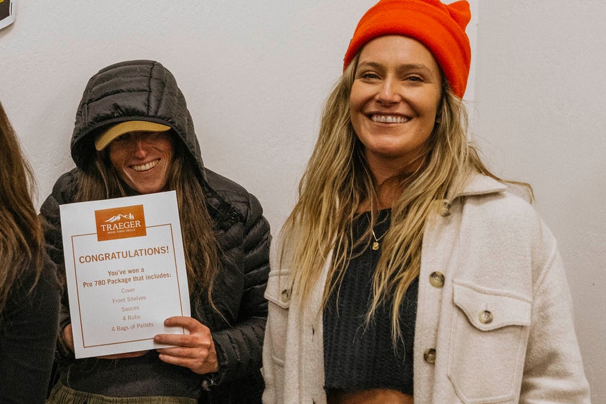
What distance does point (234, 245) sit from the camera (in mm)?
1757

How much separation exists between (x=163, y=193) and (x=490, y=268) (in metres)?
0.58

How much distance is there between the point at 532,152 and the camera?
207 cm

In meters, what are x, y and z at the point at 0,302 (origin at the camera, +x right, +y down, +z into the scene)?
(-0.39, 0.13, 1.12)

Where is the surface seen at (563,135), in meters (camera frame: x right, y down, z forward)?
(0.53, -0.14, 1.97)

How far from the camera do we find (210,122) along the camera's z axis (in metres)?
2.03

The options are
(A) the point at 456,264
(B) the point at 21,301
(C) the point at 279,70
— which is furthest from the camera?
(C) the point at 279,70

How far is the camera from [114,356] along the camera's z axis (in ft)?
5.42

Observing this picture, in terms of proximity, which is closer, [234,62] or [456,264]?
[456,264]

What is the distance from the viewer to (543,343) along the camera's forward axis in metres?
1.41

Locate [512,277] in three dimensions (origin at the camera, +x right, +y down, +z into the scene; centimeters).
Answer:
(30, 11, 139)

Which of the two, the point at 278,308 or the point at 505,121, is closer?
the point at 278,308

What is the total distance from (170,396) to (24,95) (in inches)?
27.8

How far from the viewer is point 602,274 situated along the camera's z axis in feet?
6.19

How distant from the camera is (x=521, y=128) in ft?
6.89

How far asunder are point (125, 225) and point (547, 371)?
722mm

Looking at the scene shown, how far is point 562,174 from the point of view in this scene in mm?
1981

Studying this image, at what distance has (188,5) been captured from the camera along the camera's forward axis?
1.97 meters

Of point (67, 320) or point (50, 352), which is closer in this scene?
point (50, 352)

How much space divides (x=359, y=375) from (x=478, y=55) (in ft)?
3.58

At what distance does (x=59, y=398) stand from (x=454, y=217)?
0.79m

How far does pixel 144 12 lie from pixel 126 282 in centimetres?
66

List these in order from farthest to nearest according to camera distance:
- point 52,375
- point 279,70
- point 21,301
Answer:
1. point 279,70
2. point 52,375
3. point 21,301
